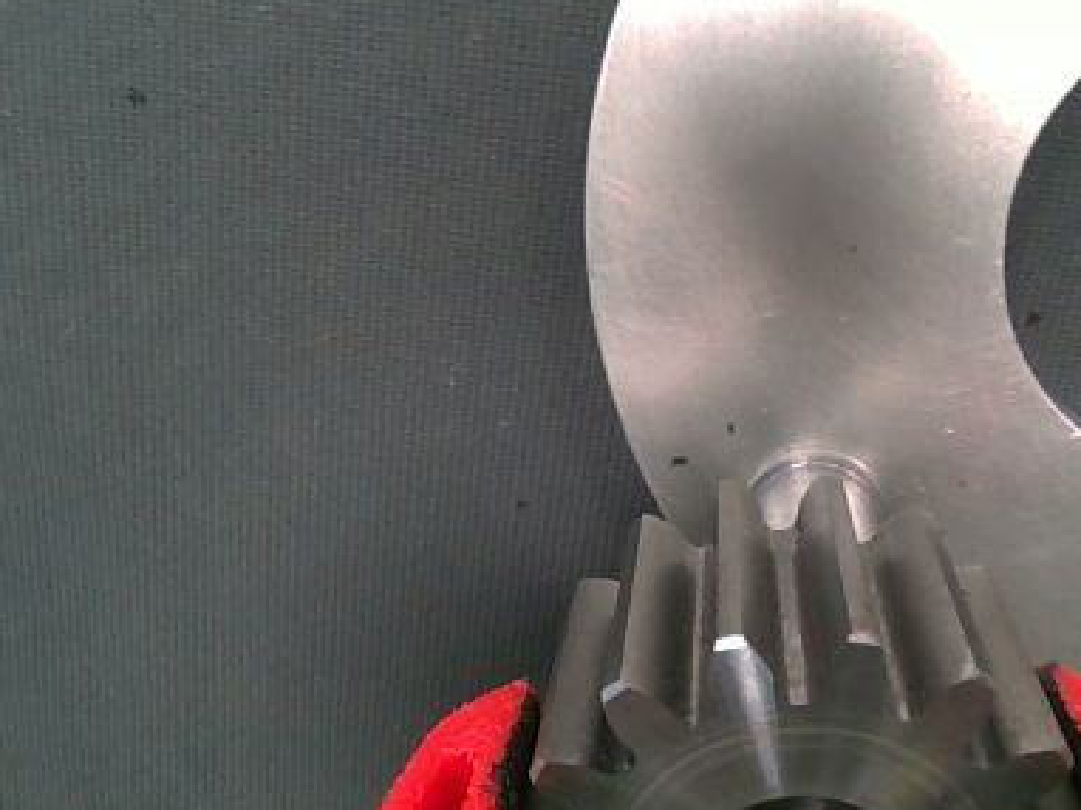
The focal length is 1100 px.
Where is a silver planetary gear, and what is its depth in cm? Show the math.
Pixel: (805, 763)
Edge pixels: (538, 741), (1080, 809)
Span in pixels = √((1080 - 538)² + (809 - 741)²) = 546 px
Real span ≈ 4.0 cm
Distance from the camera = focal length · real span / span in pixels = 1100 · 4.0 / 546 = 8.1 cm
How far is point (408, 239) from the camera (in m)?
0.122
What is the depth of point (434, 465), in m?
0.132
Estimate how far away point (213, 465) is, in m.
0.135
